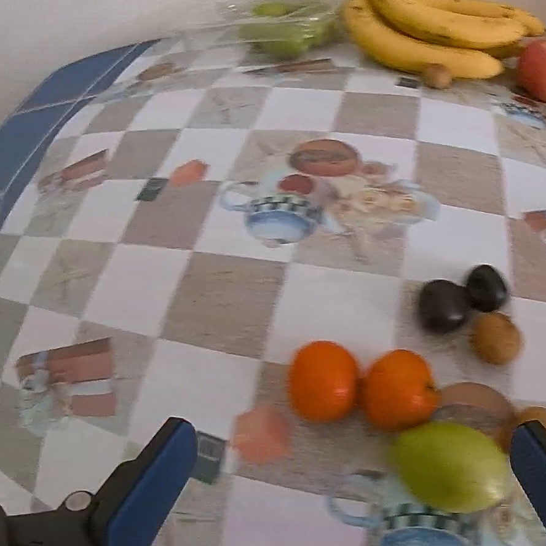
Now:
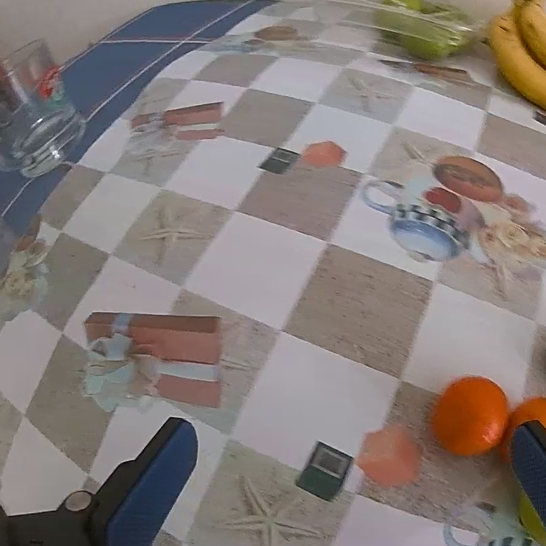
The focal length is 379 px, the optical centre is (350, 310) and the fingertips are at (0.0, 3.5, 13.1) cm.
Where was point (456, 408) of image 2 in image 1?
[302, 376]
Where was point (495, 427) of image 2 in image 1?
[344, 388]
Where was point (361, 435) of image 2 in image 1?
[232, 418]
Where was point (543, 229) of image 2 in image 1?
[406, 186]
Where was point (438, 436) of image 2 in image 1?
[292, 407]
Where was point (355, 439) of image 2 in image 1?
[226, 422]
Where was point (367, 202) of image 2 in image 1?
[224, 206]
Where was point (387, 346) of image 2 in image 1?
[246, 331]
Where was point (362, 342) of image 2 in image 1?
[224, 333]
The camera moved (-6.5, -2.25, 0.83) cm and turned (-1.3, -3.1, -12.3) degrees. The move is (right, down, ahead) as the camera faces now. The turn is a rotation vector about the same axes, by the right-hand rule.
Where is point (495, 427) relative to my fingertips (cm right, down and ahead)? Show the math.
Same point in image 1: (344, 388)
Lens distortion: too large to triangulate
Depth ~ 15.0 cm
Right of the camera ~ 6.3 cm
Down from the camera ~ 5.1 cm
From the fingertips = (right, down, depth) - fingertips = (6.3, 5.1, 15.0) - (0.0, 3.5, 13.1) = (6.3, 1.6, 1.9) cm
Between the fingers? no
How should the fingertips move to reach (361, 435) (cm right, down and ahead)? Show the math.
Same point in image 1: (232, 418)
Lens distortion: too large to triangulate
Depth ~ 17.5 cm
Right of the camera ~ 0.6 cm
Down from the camera ~ 6.0 cm
From the fingertips = (right, down, depth) - fingertips = (0.6, 6.0, 17.5) - (0.0, 3.5, 13.1) = (0.6, 2.5, 4.4) cm
Between the fingers? no
